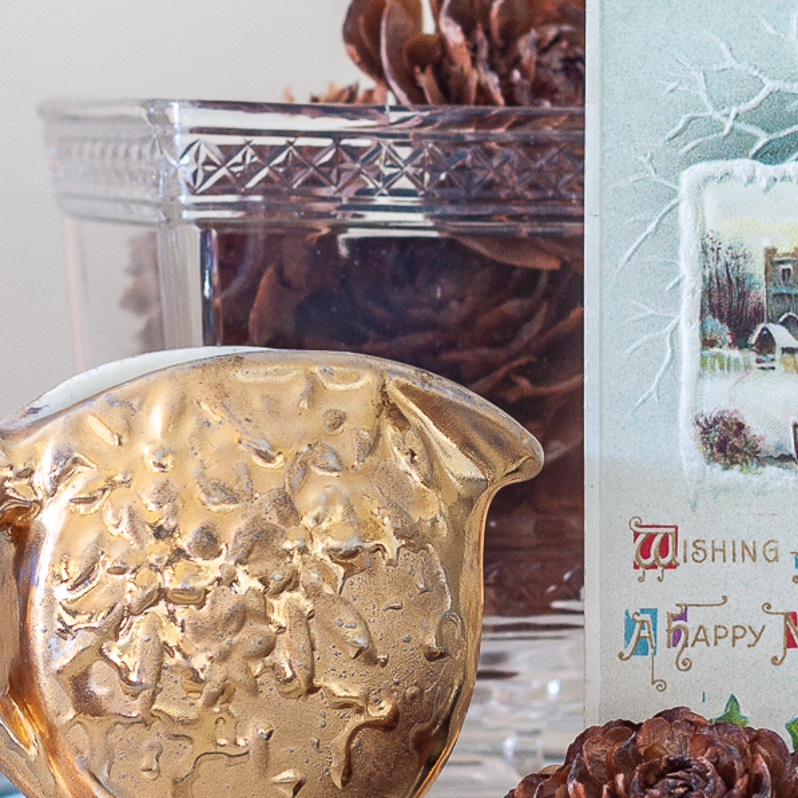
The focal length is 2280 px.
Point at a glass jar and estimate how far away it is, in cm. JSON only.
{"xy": [372, 286], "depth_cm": 41.4}
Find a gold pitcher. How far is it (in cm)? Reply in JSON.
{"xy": [221, 623], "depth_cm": 33.9}
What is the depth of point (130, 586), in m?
0.339
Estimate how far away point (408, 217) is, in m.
0.411
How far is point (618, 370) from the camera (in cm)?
37.4
